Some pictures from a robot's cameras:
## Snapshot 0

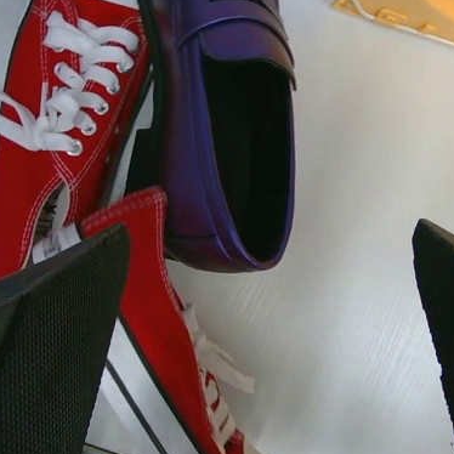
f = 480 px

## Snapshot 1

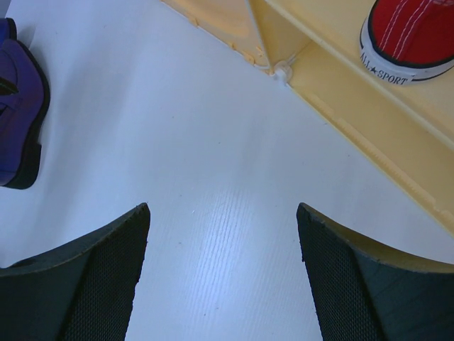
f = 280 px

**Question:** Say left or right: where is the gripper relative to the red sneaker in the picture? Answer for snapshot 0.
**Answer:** Right.

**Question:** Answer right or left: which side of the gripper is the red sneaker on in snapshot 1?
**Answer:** Right.

